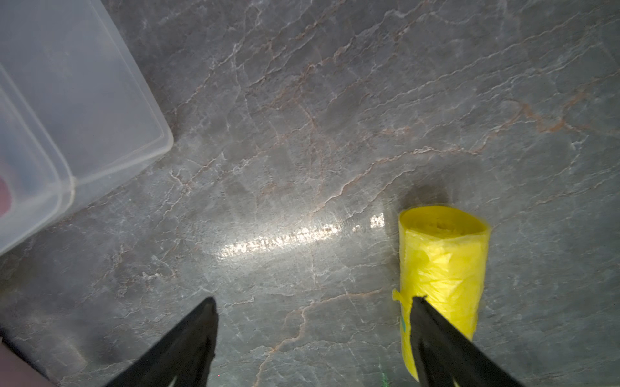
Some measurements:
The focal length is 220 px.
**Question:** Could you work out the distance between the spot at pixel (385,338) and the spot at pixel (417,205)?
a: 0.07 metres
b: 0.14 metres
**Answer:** b

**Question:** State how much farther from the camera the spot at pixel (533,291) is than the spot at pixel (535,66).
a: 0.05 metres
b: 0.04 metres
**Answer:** a

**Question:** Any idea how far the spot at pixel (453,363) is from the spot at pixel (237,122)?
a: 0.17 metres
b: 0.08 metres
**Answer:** a

